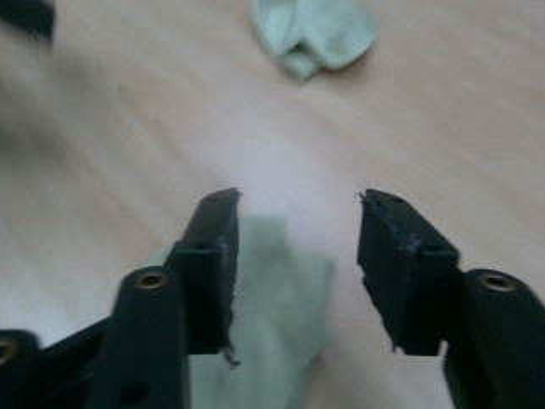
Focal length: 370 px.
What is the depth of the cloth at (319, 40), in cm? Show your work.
Real span ≈ 8.2 cm
Endpoints: (261, 40), (372, 40)
Apparent span = 372 - 261 = 111 px
Depth = focal length · real span / apparent span = 370 · 8.2 / 111 = 27.3 cm
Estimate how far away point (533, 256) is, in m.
0.201
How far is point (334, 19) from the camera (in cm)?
27.5
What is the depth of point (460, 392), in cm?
6.5
